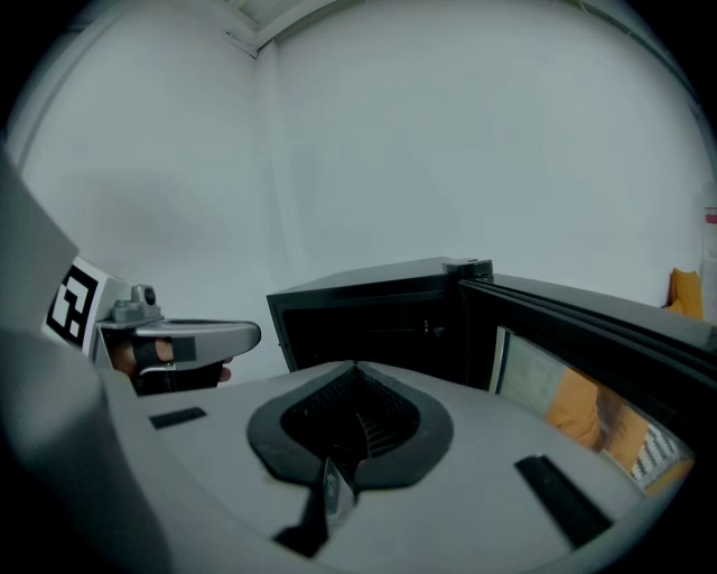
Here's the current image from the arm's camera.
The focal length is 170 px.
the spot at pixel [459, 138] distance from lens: 0.391 metres
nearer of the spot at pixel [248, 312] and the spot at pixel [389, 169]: The spot at pixel [389, 169]
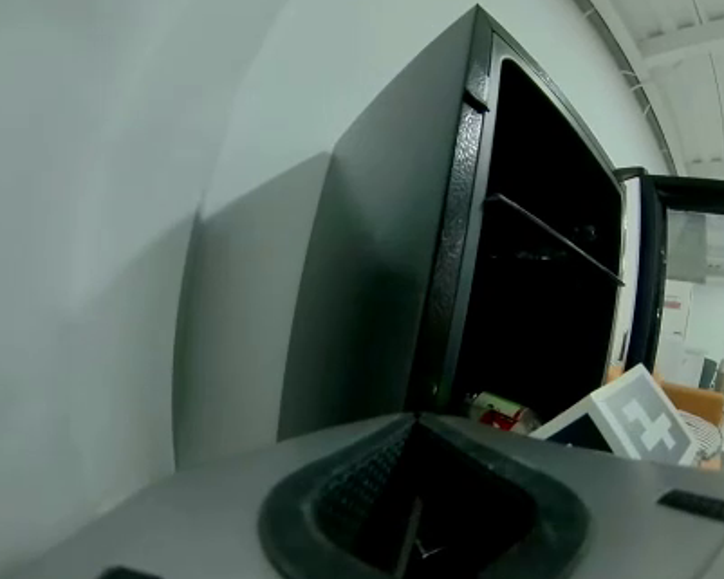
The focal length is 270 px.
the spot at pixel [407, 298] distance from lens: 0.164 metres
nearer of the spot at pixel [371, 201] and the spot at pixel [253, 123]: The spot at pixel [371, 201]
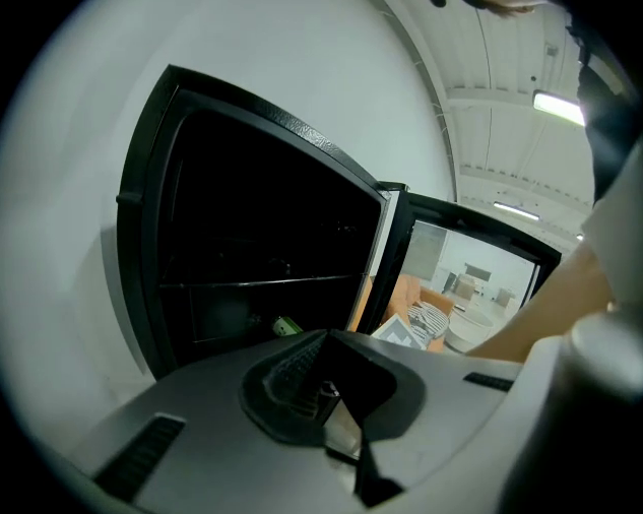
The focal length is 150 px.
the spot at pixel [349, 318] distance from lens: 0.362 metres
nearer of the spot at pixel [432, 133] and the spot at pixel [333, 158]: The spot at pixel [333, 158]
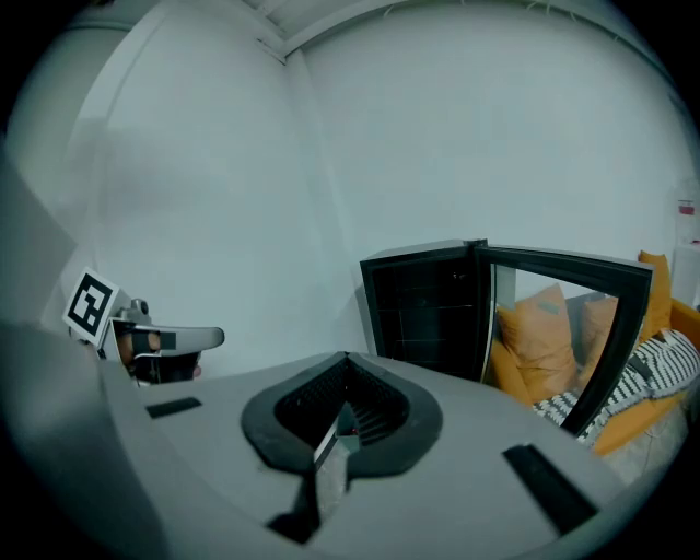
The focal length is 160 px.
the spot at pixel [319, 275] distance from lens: 0.899 metres
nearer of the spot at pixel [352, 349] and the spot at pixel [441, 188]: The spot at pixel [441, 188]
